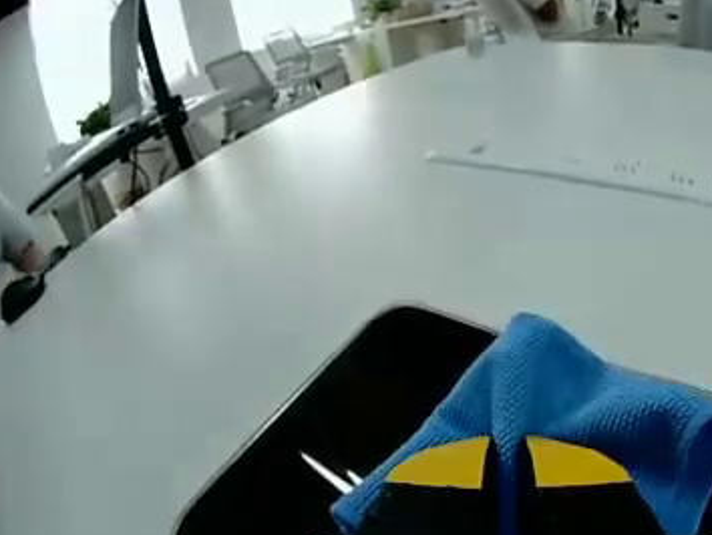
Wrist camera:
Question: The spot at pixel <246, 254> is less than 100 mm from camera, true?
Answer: No

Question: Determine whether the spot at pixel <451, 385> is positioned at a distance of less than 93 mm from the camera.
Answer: No

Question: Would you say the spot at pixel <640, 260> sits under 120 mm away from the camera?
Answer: No

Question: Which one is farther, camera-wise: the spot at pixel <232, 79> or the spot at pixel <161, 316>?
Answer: The spot at pixel <232, 79>

